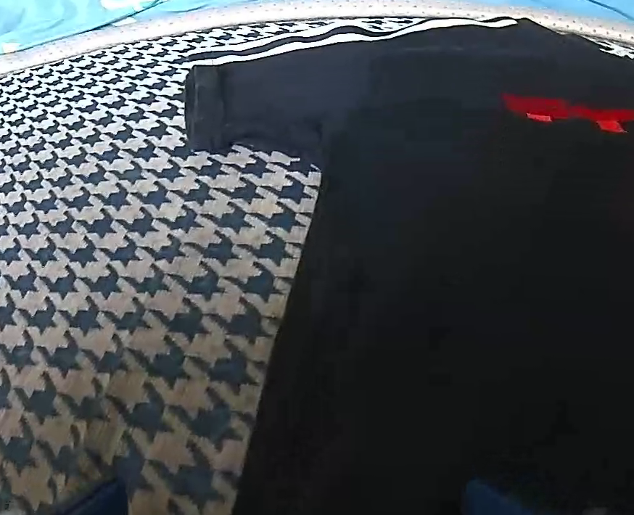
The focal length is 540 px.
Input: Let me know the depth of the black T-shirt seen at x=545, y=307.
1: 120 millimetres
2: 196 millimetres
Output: 2
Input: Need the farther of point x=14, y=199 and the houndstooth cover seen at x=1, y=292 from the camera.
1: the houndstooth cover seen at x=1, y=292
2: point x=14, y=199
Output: 2
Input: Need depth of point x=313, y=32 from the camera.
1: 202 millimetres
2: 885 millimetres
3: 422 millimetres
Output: 3
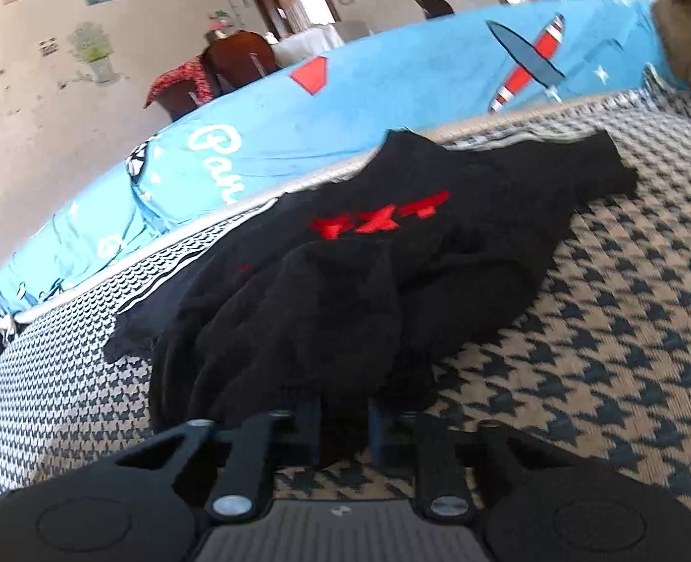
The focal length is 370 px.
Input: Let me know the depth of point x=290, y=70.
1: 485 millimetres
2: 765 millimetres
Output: 1
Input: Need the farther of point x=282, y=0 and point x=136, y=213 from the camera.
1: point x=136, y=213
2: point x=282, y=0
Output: 2
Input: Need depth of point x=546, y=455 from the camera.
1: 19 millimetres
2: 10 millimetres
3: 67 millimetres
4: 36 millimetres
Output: 3
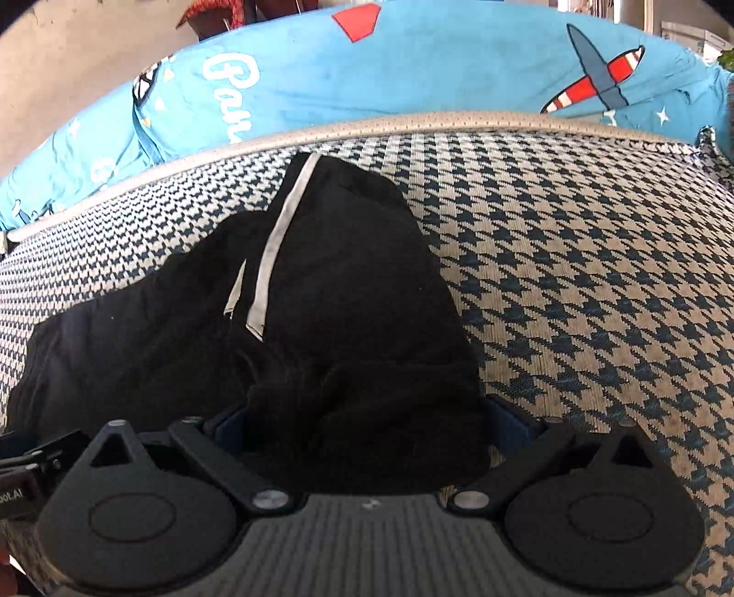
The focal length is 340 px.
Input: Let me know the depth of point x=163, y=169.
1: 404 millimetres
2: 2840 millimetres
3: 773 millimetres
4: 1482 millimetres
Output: 1
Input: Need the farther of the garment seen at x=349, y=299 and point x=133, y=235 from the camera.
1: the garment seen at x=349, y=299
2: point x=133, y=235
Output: 2
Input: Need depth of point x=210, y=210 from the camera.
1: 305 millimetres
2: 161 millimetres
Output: 1
